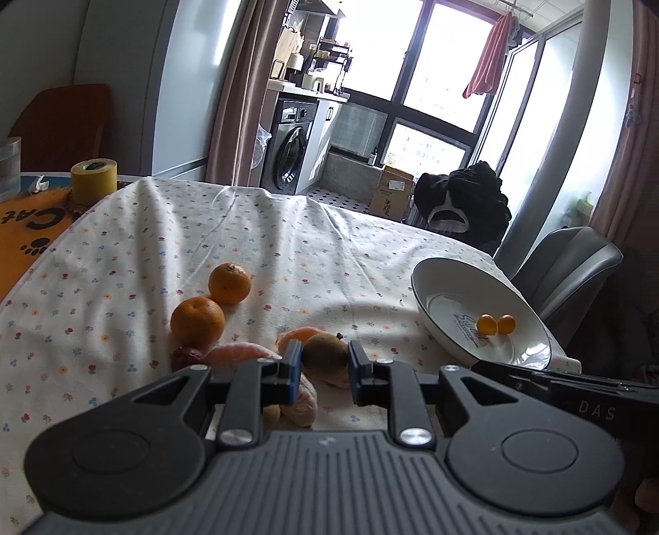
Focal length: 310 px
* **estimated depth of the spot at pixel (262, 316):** 10.8 in
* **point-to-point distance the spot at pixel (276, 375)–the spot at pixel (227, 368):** 4.7 in
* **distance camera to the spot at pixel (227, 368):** 8.1 in
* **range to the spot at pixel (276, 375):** 4.1 in
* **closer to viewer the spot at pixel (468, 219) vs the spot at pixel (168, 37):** the spot at pixel (168, 37)
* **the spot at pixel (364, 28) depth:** 84.1 in
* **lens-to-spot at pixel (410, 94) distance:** 92.1 in
